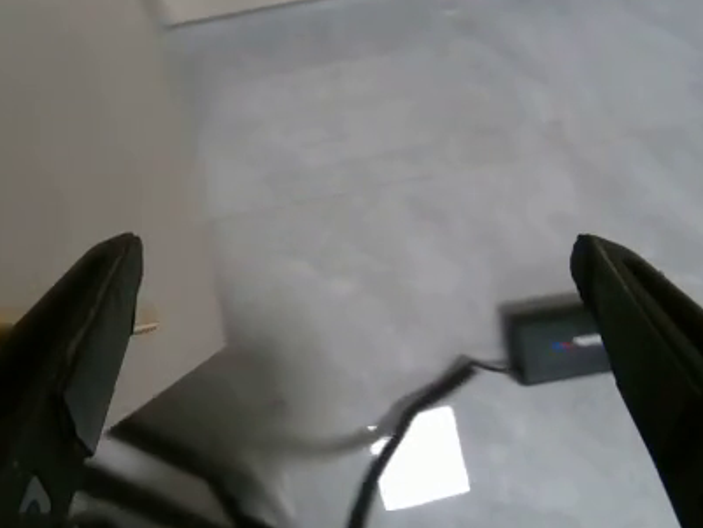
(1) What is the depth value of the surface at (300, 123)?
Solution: 0.800 m
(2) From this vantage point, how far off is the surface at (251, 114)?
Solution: 0.793 m
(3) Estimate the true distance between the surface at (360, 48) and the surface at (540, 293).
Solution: 0.431 m
